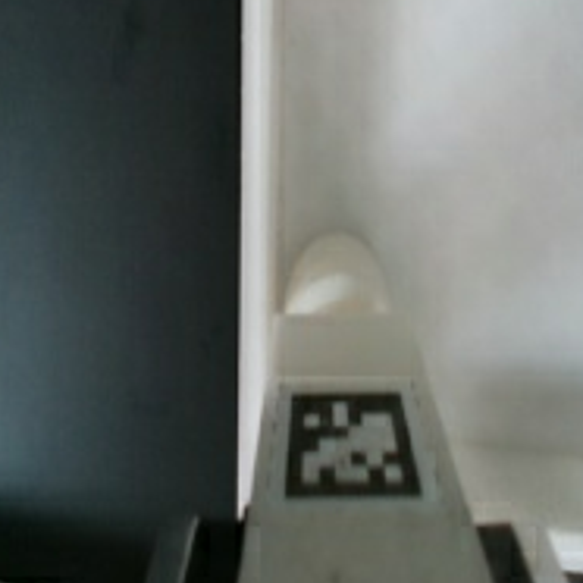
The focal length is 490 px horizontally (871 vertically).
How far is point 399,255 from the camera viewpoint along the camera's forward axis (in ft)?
0.48

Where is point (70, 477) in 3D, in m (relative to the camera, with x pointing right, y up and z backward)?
(-0.076, -0.036, -0.176)

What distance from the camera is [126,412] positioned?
0.17 m

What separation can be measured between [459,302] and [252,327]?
0.06 meters

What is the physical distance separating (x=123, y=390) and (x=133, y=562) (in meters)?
0.04

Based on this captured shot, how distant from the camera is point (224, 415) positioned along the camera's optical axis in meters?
0.17

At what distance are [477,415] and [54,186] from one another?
0.14 m

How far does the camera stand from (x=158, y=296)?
0.527 feet

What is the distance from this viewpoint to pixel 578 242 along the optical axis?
14.2cm

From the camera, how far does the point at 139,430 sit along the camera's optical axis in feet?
0.56

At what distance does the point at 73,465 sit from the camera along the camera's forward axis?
175mm

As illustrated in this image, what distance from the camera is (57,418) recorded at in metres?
0.17

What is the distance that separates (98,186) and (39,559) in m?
0.08

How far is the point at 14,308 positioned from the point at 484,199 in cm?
14.9

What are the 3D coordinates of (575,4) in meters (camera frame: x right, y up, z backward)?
(0.076, 0.044, -0.131)

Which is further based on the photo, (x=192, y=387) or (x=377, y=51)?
(x=192, y=387)

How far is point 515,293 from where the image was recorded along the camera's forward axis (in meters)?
0.15

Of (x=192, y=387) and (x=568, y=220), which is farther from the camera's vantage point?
(x=192, y=387)

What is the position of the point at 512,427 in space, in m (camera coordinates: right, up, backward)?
(0.070, -0.024, -0.154)

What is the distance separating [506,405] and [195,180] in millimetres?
104
